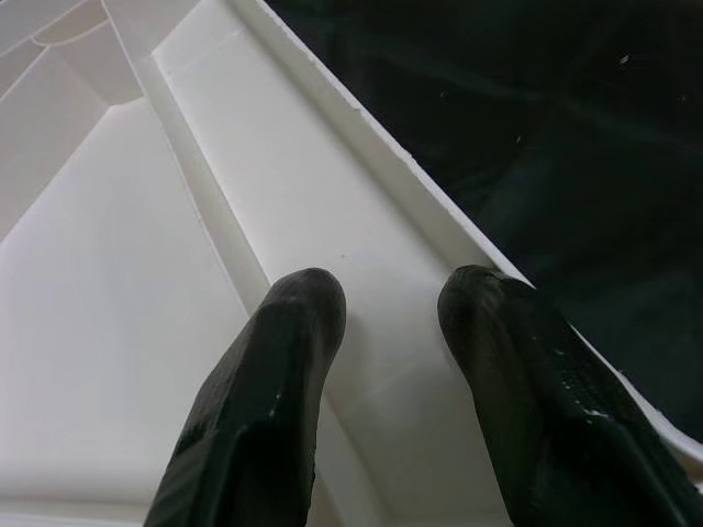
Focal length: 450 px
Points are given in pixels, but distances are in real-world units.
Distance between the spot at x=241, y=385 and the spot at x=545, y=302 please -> about 0.051 m
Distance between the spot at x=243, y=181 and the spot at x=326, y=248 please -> about 0.047 m
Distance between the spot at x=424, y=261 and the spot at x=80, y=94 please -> about 0.184 m
